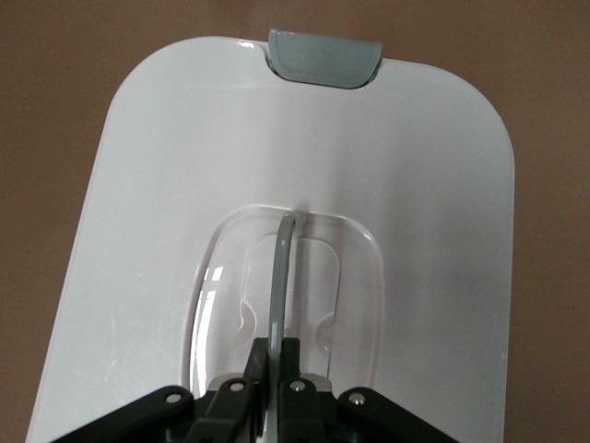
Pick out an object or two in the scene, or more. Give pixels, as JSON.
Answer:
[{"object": "clear handle", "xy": [279, 276]}]

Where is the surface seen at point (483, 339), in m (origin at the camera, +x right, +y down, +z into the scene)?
(0.094, 0.058, 0.180)

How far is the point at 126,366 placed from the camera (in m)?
0.18

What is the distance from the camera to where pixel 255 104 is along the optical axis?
8.00 inches

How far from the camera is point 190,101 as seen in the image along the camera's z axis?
0.20 meters

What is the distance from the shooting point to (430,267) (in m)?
0.19

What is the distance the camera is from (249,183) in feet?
0.65

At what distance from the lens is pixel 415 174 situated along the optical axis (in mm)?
197

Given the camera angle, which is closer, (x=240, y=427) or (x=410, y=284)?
(x=240, y=427)

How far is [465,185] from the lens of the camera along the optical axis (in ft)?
0.64

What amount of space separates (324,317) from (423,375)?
0.185ft

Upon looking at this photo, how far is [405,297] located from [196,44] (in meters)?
0.18

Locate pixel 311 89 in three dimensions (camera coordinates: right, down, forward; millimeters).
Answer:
(8, -77, 203)

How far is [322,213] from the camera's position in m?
0.20

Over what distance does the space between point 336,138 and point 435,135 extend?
56 millimetres

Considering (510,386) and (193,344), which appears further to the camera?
(510,386)

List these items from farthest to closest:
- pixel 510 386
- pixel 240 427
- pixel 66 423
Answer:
pixel 510 386, pixel 66 423, pixel 240 427

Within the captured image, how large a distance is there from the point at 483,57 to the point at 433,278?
0.873 ft
